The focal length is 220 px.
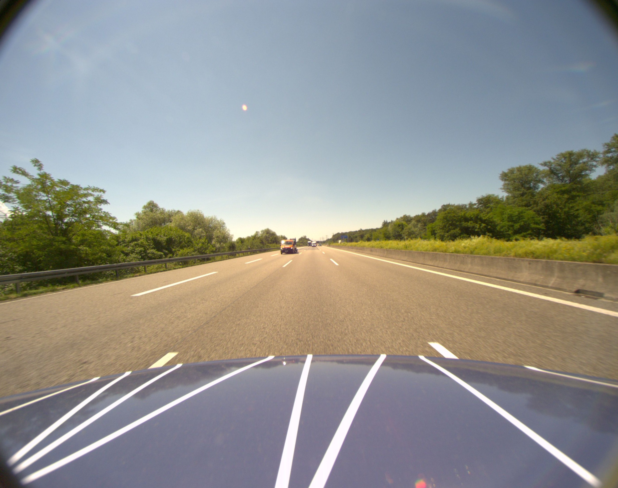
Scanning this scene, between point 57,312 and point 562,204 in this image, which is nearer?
point 57,312

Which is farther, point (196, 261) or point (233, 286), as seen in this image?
point (196, 261)

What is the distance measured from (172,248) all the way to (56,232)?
9304 mm

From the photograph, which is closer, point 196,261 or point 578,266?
point 578,266

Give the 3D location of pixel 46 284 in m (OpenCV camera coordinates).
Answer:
(-12.05, 1.76, 9.91)

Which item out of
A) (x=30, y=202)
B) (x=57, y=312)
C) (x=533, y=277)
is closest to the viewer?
(x=57, y=312)

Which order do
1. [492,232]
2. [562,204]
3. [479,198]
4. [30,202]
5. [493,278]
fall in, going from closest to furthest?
[493,278]
[30,202]
[492,232]
[562,204]
[479,198]

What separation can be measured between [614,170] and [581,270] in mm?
101767

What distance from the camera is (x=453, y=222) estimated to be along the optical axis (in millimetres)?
49637

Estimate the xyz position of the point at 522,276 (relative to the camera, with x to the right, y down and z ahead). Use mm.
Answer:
(7200, 1016, 7344)

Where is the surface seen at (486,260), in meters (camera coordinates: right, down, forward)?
(7.26, 0.56, 8.95)

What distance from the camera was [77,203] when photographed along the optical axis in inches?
461

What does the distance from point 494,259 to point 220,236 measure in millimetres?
40601

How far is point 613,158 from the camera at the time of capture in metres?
63.6

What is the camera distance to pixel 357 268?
536 inches

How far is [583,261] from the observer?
5.87m

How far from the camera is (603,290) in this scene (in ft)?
17.3

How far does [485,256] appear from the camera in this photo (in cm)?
935

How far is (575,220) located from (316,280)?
8053 centimetres

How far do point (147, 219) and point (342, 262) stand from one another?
39.7 metres

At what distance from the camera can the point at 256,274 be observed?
12247mm

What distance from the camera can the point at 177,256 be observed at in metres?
20.6

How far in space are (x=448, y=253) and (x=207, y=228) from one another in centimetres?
3906
